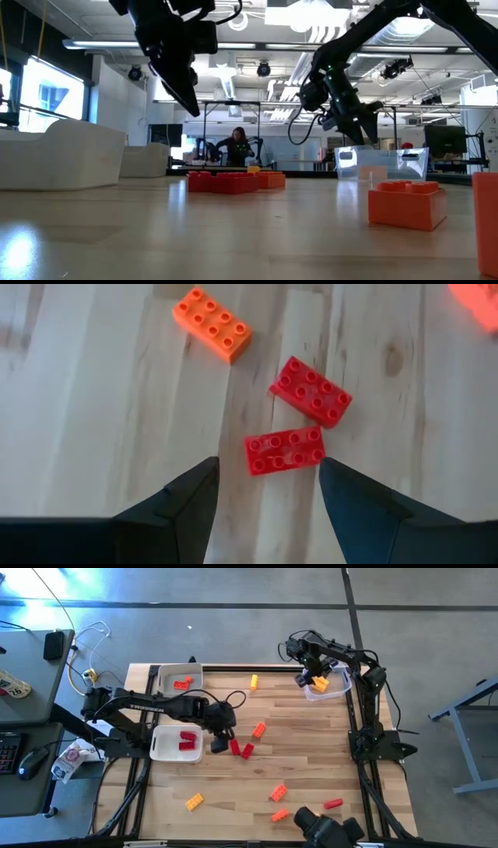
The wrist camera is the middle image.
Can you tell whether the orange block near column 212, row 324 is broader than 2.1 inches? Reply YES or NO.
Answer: NO.
